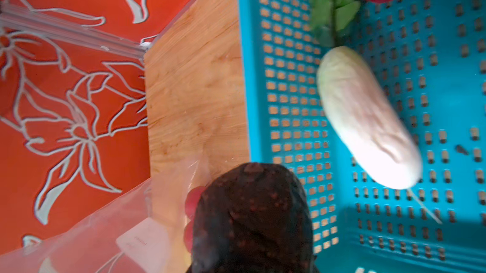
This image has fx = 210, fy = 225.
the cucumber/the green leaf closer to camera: The cucumber.
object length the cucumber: 0.127 meters.
